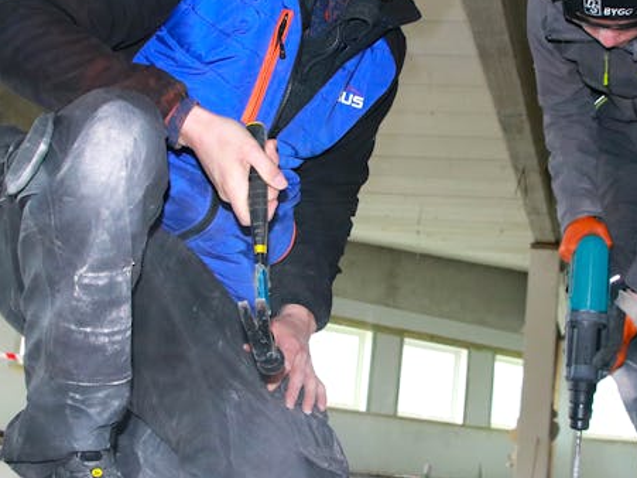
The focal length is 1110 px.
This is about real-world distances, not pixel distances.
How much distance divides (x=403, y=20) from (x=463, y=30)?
187 inches

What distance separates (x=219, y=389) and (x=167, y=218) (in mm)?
277

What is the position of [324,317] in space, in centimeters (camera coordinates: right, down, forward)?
(1, 13, 189)

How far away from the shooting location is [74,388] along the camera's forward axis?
1361mm

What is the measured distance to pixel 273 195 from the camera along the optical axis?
1.42 metres

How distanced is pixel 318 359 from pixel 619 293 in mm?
10895

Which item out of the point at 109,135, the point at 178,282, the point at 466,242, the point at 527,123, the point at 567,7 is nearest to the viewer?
the point at 109,135

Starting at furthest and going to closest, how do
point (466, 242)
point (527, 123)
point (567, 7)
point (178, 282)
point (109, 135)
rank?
point (466, 242)
point (527, 123)
point (567, 7)
point (178, 282)
point (109, 135)

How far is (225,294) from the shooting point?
1.76 meters

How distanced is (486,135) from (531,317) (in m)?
1.61

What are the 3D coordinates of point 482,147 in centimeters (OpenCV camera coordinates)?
(131, -73, 874)

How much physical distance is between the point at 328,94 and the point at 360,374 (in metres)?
11.4

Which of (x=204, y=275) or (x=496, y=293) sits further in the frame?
(x=496, y=293)

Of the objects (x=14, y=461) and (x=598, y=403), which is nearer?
(x=14, y=461)

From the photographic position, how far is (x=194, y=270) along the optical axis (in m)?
1.71

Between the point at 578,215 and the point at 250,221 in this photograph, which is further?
the point at 578,215

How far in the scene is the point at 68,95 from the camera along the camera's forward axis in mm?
1363

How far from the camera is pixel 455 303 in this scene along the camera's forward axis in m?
13.6

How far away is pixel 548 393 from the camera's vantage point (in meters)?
8.79

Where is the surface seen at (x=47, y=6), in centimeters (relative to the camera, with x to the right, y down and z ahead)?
(-34, -29, 140)

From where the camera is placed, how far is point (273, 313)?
184 cm

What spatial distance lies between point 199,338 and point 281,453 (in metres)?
0.22

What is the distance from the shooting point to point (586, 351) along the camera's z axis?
6.53 feet
